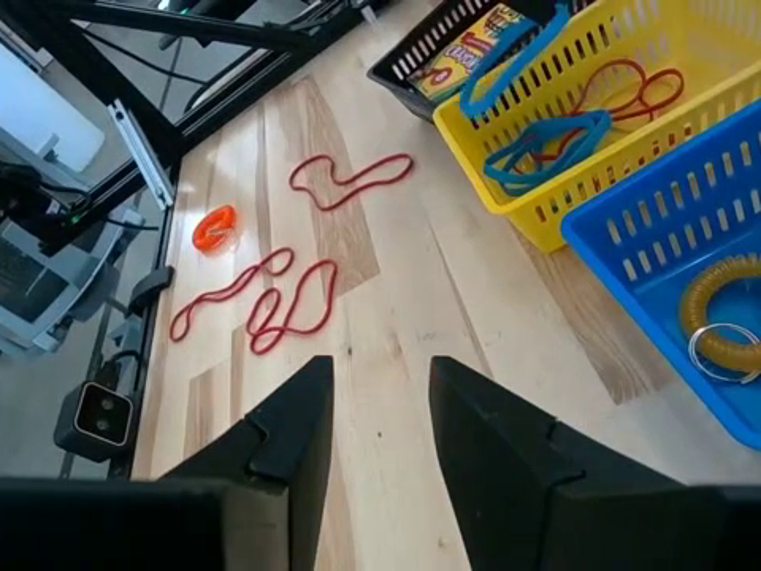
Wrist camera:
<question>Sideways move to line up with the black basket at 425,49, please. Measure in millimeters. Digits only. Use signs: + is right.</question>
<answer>+61</answer>
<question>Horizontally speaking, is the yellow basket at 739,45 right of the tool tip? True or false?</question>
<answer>True.</answer>
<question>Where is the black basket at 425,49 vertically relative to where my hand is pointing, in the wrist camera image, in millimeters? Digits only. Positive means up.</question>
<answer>+90</answer>
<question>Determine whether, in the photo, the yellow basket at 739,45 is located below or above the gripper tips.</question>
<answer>Above.</answer>
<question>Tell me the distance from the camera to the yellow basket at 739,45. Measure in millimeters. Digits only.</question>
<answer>256</answer>
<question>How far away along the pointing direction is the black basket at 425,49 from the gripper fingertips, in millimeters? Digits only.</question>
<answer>357</answer>
